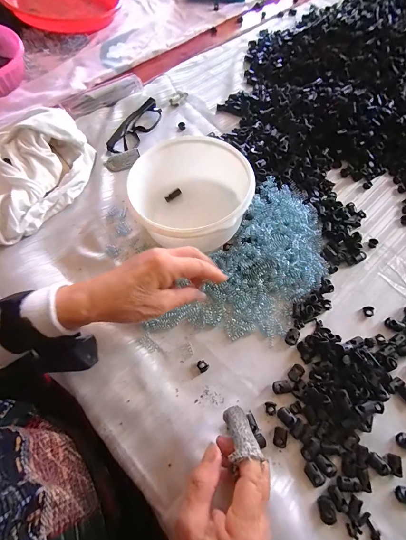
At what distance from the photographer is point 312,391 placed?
303 millimetres

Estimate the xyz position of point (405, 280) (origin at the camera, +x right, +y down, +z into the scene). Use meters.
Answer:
(0.279, 0.014, 0.366)

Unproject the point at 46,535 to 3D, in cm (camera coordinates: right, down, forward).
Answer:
(-13.9, 23.7, 23.6)

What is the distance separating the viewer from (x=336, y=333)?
332 millimetres

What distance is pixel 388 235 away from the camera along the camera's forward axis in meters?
0.396

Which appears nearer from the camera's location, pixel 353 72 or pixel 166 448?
pixel 166 448

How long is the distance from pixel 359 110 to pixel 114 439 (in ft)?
1.894

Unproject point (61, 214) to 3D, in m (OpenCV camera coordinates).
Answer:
(-0.214, -0.084, 0.401)

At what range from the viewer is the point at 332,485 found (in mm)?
266

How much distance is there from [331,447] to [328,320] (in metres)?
0.140

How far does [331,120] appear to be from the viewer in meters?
0.425

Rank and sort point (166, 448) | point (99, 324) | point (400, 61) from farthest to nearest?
point (400, 61)
point (99, 324)
point (166, 448)

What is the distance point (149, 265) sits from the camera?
242 mm

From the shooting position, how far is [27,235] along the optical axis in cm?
38.2

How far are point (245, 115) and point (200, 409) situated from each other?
0.484 m

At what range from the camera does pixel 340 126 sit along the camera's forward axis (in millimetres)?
427

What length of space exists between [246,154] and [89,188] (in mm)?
255

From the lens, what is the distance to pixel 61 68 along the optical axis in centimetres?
54.5

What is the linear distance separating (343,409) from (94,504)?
0.925 feet

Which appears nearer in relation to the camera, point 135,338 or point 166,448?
point 166,448

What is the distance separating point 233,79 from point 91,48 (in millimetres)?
329

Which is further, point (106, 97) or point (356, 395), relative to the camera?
point (106, 97)

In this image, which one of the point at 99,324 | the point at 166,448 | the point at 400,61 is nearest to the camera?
the point at 166,448
